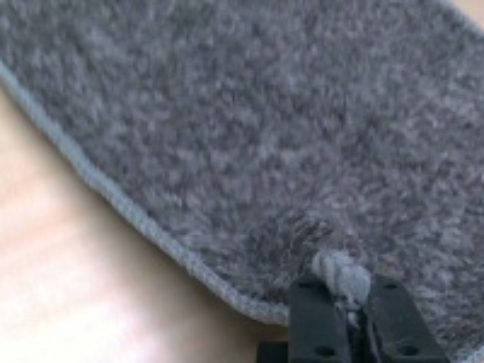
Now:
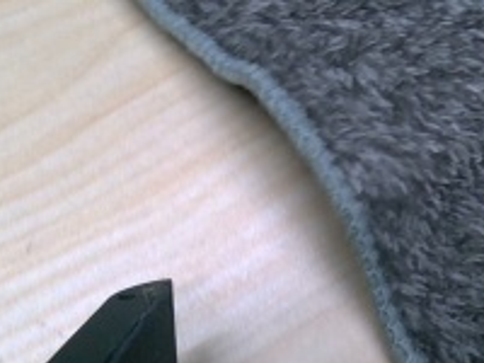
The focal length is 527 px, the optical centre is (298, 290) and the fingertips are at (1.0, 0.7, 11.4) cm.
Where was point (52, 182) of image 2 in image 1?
out of view
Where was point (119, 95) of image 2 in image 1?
[24, 227]
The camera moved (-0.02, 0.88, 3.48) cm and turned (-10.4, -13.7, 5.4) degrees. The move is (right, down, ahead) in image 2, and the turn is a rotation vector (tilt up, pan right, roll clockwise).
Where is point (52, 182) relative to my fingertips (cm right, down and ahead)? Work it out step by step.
Same point in image 1: out of view, so can't triangulate
Depth ≈ 12.9 cm
Right of the camera = (x - centre x) · depth / focal length = (52 - 298) · 12.9 / 527 = -6.0 cm
Down from the camera = (y - centre y) · depth / focal length = (182 - 290) · 12.9 / 527 = -2.6 cm
Offset = (right, down, depth) - fingertips = (-6.0, -2.6, 12.9) - (1.0, 0.7, 11.4) = (-7.0, -3.3, 1.5) cm
If I closed now, would that point be between the fingertips? no
